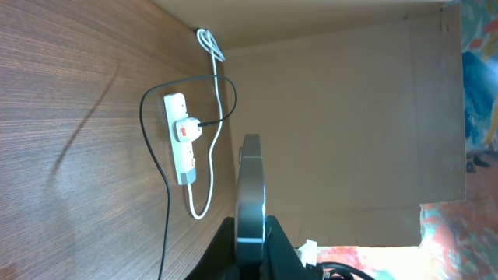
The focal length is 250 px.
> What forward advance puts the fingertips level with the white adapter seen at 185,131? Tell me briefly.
40.5 centimetres from the fingertips.
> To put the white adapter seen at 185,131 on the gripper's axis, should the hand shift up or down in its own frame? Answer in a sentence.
You'd move down.
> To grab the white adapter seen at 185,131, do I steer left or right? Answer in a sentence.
I'd say left.
